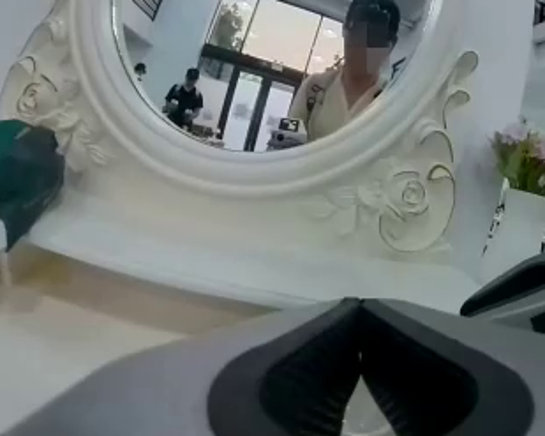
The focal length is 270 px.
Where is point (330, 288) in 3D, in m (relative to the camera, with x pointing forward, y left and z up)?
(0.263, -0.055, -0.072)

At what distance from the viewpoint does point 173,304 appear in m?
0.332

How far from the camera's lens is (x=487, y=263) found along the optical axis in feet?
1.008

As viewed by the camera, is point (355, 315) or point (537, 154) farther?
point (537, 154)

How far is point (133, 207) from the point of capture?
330 millimetres

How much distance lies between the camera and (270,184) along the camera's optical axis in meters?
0.313

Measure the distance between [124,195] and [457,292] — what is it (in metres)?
0.435

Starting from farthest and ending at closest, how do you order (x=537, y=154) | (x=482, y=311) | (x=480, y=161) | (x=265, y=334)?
(x=480, y=161), (x=537, y=154), (x=482, y=311), (x=265, y=334)

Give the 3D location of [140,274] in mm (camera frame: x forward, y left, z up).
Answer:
(233, 113, -49)

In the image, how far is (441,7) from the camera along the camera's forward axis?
24.1cm

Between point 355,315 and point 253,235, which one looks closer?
point 355,315

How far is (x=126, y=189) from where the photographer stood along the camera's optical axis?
1.081ft

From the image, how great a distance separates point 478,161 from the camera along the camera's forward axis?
0.319 m

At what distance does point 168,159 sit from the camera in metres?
0.308

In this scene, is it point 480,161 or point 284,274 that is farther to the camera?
point 480,161

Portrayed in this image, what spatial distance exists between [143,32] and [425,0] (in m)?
0.395

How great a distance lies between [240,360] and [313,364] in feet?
0.074

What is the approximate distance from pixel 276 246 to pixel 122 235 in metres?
0.170

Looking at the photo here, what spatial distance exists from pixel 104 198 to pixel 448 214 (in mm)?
457

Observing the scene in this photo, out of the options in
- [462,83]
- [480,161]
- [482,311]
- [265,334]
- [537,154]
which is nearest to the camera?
[265,334]

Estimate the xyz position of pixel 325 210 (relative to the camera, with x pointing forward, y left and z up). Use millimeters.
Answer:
(333, -65, 8)

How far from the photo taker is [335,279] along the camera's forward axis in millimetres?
283

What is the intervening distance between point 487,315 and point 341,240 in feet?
0.674
